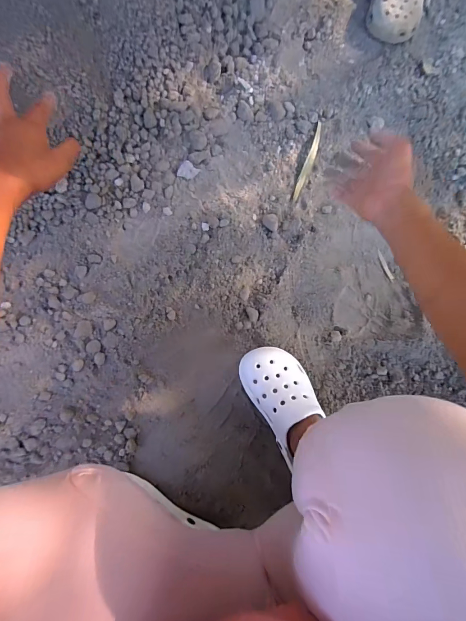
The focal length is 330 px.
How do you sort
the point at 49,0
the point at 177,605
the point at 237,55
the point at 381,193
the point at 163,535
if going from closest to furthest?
the point at 177,605, the point at 163,535, the point at 381,193, the point at 49,0, the point at 237,55

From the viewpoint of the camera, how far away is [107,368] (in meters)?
0.571

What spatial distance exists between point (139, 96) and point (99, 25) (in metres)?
0.109

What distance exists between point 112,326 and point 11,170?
31.4 centimetres

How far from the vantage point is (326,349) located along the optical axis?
0.603 m

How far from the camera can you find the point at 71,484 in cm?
23.0

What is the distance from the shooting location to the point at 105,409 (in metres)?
0.566

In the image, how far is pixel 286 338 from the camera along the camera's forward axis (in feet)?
1.963

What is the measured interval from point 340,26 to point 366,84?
0.123 metres

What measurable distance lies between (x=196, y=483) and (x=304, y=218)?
0.517 metres

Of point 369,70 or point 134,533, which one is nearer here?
point 134,533

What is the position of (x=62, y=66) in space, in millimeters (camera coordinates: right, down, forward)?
(-262, -376, 501)

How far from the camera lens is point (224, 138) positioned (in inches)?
23.92

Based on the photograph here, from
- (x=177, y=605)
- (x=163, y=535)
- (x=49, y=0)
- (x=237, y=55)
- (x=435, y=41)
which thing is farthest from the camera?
(x=435, y=41)

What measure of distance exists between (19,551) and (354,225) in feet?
2.188

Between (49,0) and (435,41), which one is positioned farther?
(435,41)

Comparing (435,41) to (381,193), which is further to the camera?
(435,41)

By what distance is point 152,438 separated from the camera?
0.557m

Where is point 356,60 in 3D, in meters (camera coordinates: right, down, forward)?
(0.250, -0.506, 0.660)

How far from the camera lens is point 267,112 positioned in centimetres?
61.8

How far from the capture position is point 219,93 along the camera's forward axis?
61.1 cm

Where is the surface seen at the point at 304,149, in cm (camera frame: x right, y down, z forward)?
(13.9, -31.1, 63.1)

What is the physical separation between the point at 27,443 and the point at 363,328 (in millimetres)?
625
